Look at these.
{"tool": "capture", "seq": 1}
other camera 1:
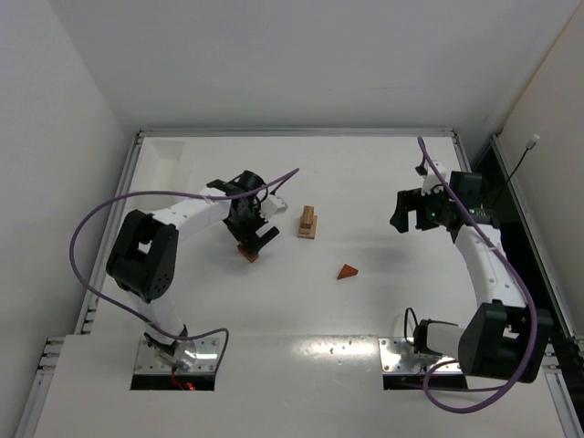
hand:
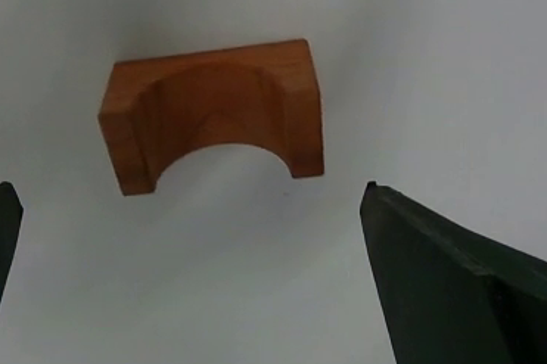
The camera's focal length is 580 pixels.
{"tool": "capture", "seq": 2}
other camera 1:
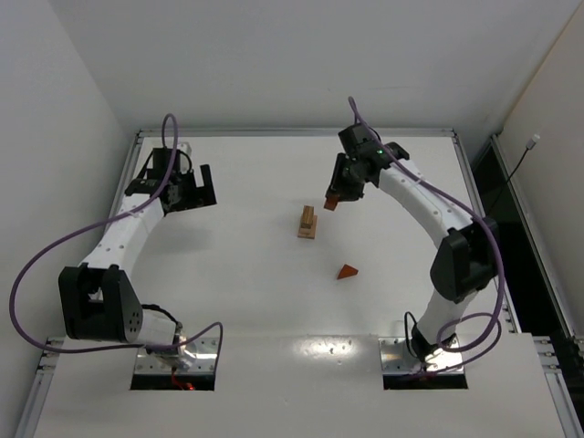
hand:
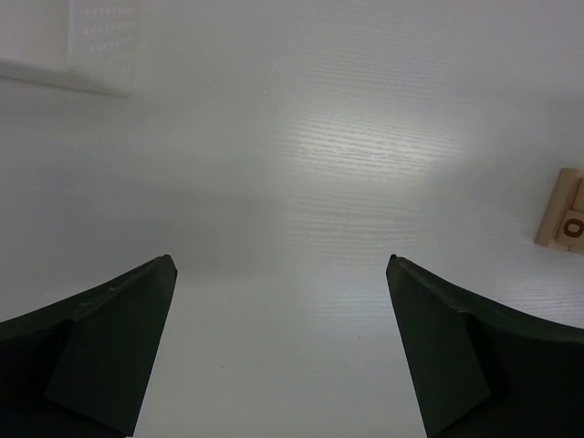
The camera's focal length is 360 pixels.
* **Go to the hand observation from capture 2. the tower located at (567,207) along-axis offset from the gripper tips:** 0.131 metres
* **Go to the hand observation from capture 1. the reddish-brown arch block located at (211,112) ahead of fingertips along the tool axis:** 0.035 metres
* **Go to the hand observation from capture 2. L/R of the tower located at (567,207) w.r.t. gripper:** right
